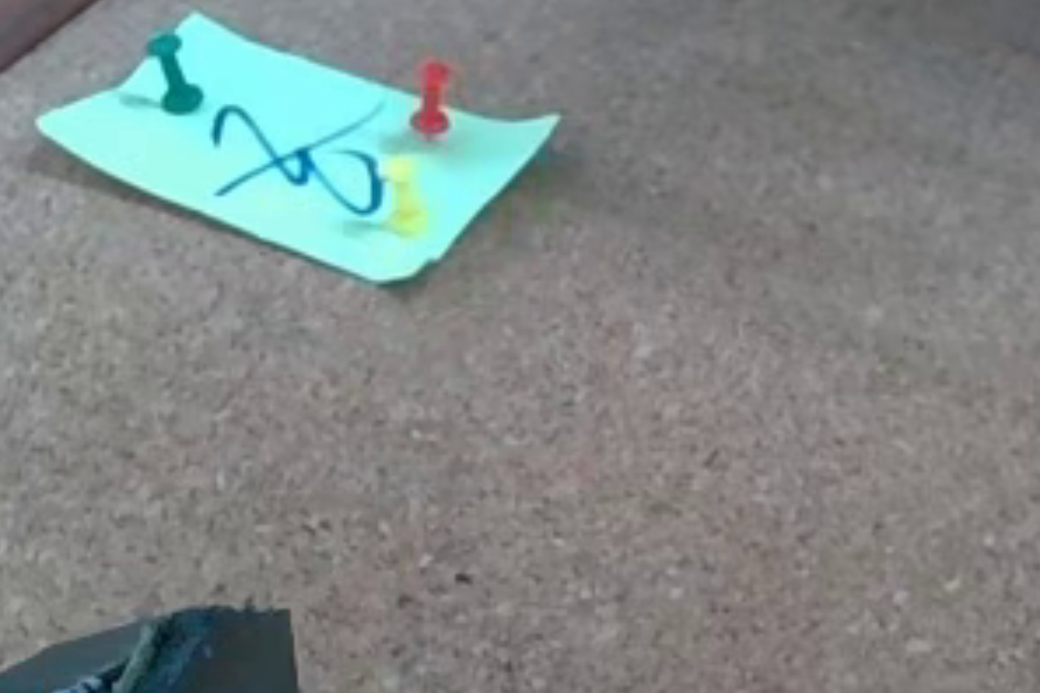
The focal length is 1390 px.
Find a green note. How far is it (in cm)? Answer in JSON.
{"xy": [288, 141], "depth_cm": 26.2}
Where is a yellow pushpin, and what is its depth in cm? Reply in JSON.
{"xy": [411, 215], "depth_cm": 25.2}
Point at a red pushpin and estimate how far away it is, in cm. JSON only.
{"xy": [428, 124], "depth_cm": 26.8}
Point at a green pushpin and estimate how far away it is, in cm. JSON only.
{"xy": [162, 47], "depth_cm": 26.2}
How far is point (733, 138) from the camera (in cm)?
28.1
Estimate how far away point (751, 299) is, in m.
0.25
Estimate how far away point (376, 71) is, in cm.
28.2
